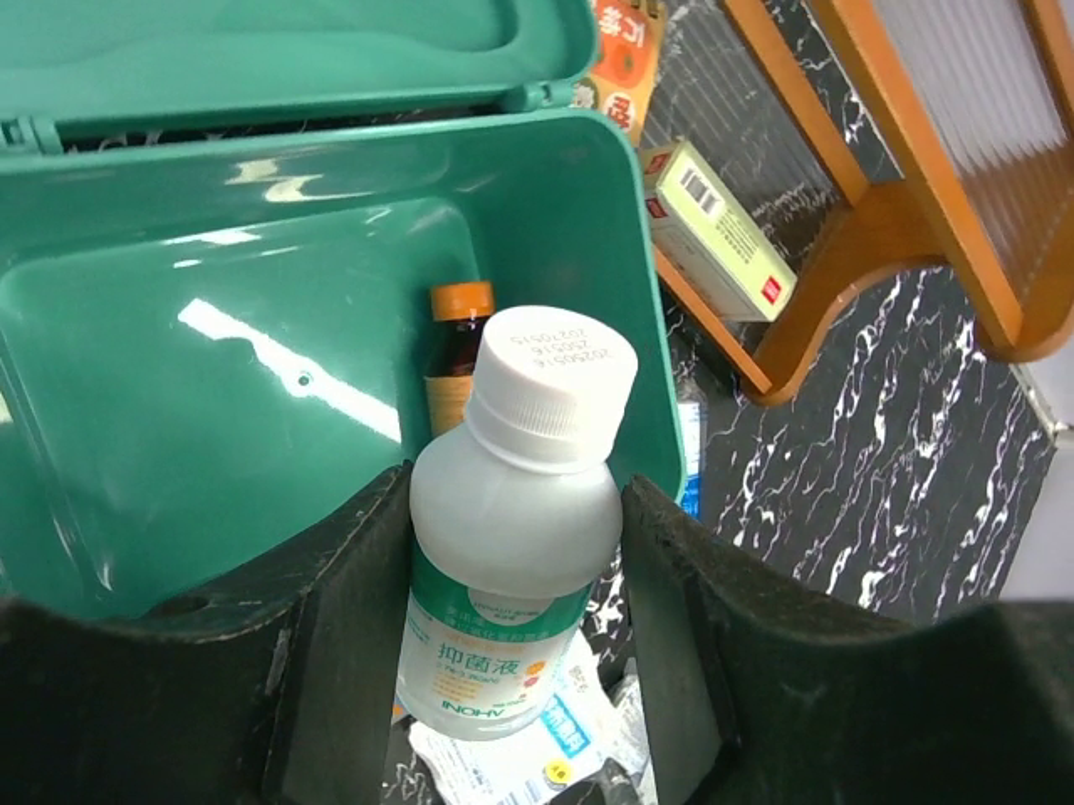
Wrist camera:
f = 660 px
How wide does the white bottle near [516, 512] measure?

Roughly 4.2 centimetres.

Farther one, the orange cap or the white bottle near [516, 512]?

The orange cap is more distant.

